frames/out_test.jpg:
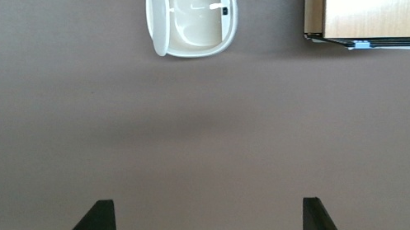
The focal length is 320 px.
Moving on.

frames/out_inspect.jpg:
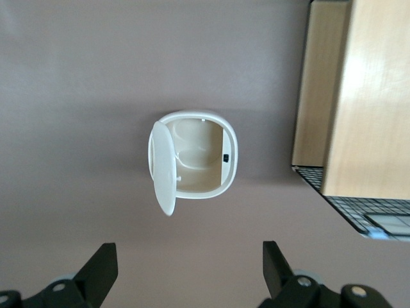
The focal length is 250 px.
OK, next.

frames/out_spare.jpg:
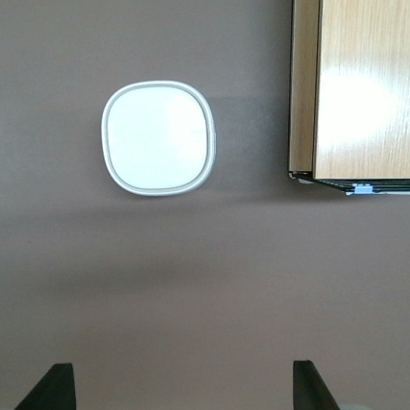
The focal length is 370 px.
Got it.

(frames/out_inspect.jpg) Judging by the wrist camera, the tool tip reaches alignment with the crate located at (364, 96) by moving up.
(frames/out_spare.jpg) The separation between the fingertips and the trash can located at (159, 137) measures 321 millimeters.
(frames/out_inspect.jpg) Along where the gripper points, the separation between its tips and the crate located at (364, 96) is 172 millimeters.
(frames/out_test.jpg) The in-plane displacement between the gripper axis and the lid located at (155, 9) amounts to 103 millimeters left and 125 millimeters up.
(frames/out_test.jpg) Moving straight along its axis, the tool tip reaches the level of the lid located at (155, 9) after 325 millimeters.
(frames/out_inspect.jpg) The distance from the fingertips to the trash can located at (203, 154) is 348 millimeters.
